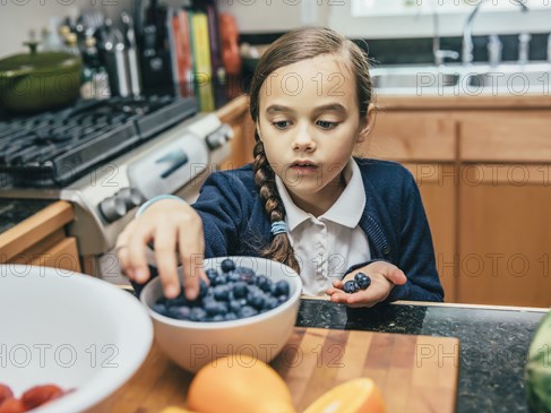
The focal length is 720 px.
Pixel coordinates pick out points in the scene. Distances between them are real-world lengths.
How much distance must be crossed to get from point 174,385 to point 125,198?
89 cm

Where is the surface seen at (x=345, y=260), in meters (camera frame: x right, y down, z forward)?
(0.12, 0.09, 1.23)

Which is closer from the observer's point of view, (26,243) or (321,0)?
(26,243)

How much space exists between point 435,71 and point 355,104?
1667 mm

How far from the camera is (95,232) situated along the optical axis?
1499mm

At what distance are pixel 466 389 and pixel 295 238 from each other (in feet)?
1.90

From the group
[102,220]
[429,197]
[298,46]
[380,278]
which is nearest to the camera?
[380,278]

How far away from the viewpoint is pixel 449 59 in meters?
2.86

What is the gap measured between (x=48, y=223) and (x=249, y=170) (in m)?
0.41

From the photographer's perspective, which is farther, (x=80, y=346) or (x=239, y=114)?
(x=239, y=114)

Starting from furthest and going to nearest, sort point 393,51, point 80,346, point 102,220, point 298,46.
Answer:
point 393,51, point 102,220, point 298,46, point 80,346

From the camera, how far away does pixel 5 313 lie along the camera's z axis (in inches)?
28.7

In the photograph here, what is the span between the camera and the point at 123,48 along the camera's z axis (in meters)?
2.56

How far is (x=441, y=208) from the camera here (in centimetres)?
241

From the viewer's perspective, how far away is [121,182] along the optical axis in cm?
162

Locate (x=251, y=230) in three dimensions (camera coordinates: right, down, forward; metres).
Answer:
(-0.04, 0.04, 1.20)

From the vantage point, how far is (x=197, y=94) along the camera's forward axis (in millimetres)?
2521

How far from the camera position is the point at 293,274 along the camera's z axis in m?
0.78

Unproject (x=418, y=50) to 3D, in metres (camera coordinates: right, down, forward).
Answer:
(0.58, -0.64, 2.92)

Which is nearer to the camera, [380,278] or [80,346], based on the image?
[80,346]

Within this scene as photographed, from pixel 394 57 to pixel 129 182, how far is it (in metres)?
1.64

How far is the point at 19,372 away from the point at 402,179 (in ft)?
2.55

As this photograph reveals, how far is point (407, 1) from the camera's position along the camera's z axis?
2.95m
